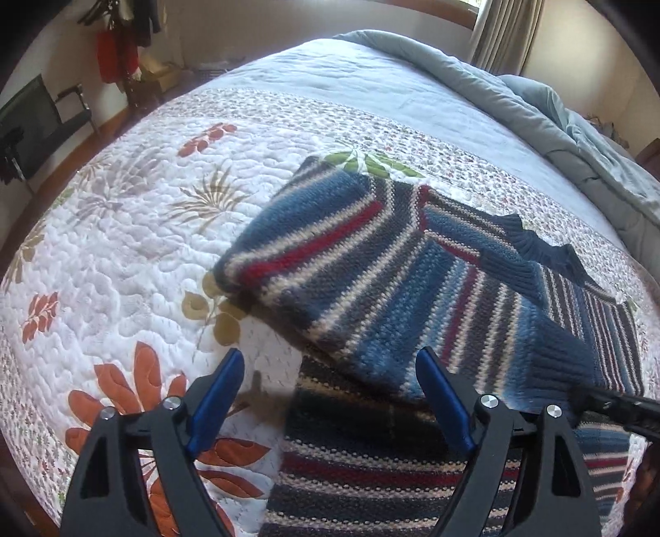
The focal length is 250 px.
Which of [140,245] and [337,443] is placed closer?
[337,443]

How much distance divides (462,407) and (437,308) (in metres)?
0.114

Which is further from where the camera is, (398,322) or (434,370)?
(398,322)

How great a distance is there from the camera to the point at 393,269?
19.0 cm

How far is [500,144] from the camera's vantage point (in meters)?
0.460

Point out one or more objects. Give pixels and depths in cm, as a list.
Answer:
- quilt (123, 247): 19.4 cm

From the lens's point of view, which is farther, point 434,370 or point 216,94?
point 216,94

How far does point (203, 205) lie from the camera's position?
0.732ft

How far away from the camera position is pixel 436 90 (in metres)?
0.589

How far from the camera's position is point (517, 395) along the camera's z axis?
0.145 metres

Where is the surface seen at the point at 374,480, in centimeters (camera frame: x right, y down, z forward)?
(2.7, 12.0, 12.1)

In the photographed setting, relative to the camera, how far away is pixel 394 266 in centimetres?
19.2

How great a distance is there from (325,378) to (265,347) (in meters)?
0.045

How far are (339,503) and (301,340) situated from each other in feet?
0.366

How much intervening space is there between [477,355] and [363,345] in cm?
9.2

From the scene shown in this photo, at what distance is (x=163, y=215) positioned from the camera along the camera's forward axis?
214 mm

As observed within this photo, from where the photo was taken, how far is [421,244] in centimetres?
21.3

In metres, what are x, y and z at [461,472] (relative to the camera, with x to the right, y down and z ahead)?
(0.091, 0.130, 0.123)
